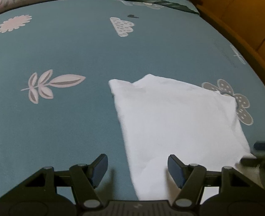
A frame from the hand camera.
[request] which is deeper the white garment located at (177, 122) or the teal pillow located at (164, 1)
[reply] The teal pillow
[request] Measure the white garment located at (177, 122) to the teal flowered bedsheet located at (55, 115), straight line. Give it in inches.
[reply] About 7.3 inches
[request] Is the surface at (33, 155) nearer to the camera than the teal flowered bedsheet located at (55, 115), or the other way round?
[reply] The surface at (33, 155)
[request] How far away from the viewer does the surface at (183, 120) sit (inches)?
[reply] About 9.6 inches
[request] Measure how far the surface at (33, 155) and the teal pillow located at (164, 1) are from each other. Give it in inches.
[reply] About 31.6 inches
